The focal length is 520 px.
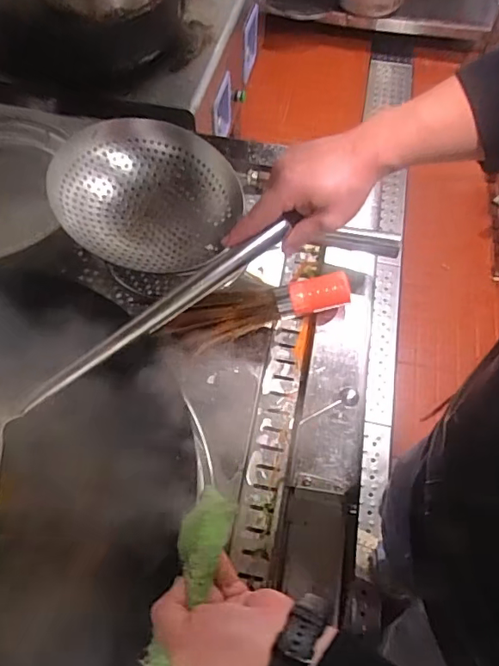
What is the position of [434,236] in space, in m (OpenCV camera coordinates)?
(0.660, -0.346, 1.834)

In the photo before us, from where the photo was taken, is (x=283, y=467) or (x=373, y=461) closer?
(x=283, y=467)

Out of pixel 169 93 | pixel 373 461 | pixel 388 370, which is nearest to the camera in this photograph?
pixel 169 93

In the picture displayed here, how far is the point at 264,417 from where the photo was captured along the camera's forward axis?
0.695 m

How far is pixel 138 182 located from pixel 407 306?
121.3 centimetres

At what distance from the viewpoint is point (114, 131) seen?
2.599 ft

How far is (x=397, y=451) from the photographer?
4.965ft

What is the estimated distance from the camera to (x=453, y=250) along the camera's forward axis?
1.863 metres

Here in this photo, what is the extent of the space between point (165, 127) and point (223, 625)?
704 mm

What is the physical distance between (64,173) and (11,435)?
0.454 metres

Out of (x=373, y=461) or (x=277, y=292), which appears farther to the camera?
(x=373, y=461)

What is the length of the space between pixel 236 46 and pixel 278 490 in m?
1.164

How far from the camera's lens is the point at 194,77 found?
1.174 metres

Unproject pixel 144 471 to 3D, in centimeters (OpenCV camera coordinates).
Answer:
(-7.4, 9.7, 36.8)

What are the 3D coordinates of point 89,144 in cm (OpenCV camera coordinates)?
(-24.5, -29.0, 78.4)

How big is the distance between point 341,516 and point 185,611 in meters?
0.250

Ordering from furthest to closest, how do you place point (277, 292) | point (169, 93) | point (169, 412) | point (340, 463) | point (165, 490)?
point (169, 93), point (277, 292), point (340, 463), point (169, 412), point (165, 490)

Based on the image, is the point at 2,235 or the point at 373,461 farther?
the point at 373,461

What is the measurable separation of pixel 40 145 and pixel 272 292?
1.616 ft

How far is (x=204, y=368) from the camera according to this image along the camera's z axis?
2.393ft

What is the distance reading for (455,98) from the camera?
1.344 feet

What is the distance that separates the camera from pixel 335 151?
440mm

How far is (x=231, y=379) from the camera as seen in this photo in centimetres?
72.1
